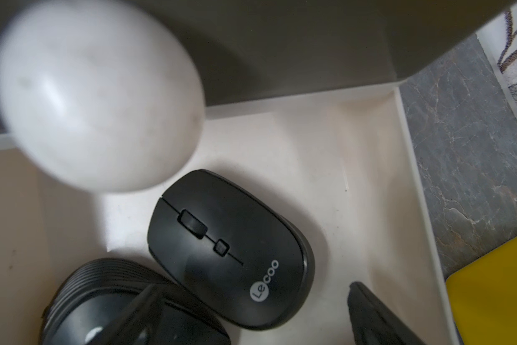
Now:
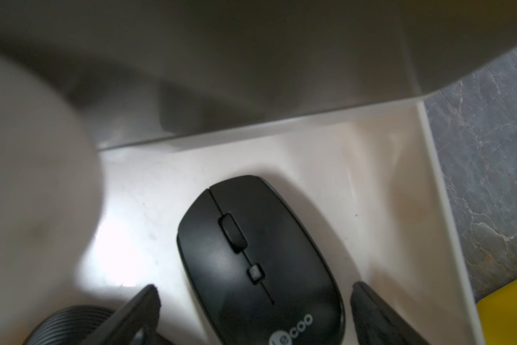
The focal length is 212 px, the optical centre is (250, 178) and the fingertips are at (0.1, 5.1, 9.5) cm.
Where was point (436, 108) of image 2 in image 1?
[415, 106]
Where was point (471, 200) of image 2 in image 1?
[444, 188]
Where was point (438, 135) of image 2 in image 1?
[416, 130]
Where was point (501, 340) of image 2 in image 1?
[466, 307]
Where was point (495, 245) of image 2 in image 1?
[464, 228]
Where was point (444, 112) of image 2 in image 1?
[422, 110]
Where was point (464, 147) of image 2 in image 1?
[439, 142]
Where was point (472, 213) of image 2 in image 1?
[444, 200]
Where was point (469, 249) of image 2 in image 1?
[442, 231]
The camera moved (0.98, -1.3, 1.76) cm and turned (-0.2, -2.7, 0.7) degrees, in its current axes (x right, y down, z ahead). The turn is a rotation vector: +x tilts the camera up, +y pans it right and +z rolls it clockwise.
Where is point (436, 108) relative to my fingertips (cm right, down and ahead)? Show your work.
In image 1: (415, 106)
Lens distortion: small
Corrected for the turn = (415, 106) rotated by (0.2, 2.7, -0.7) degrees = (431, 100)
Shift in y = 100 - 108 = -8 px, too small to triangulate
Depth by eye: about 21.9 cm
Right of the camera: about 19.2 cm
Down from the camera: about -6.8 cm
Offset = (right, down, depth) - fingertips = (19.2, -6.8, 21.9) - (0.1, 5.1, 9.5) = (19.1, -11.9, 12.4) cm
Between the fingers? no
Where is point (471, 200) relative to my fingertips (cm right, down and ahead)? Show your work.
In image 1: (444, 188)
Lens distortion: small, but non-square pixels can throw off triangulation
Depth by eye: about 20.9 cm
Right of the camera: about 21.8 cm
Down from the camera: about 2.0 cm
Offset = (right, down, depth) - fingertips = (21.8, 2.0, 20.9) - (0.1, 5.1, 9.5) = (21.7, -3.1, 11.4) cm
Between the fingers? no
